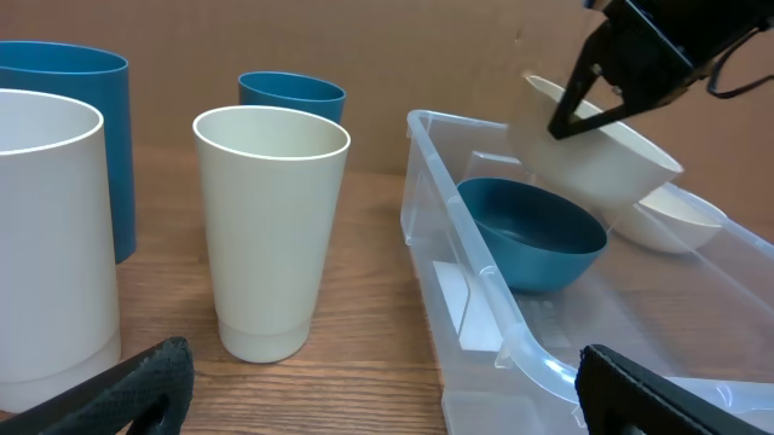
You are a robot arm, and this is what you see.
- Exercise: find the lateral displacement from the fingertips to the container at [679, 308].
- 27.8 cm right
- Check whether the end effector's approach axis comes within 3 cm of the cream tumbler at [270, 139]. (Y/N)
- N
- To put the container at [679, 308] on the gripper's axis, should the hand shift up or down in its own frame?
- down
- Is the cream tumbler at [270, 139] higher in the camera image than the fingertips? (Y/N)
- Y
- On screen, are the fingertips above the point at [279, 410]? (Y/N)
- Y
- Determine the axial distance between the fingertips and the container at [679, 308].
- 22.6 cm
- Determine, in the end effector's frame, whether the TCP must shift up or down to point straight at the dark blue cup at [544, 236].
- down
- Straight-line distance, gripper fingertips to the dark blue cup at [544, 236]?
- 39.9 cm
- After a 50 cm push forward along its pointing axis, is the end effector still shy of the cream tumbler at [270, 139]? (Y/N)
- N
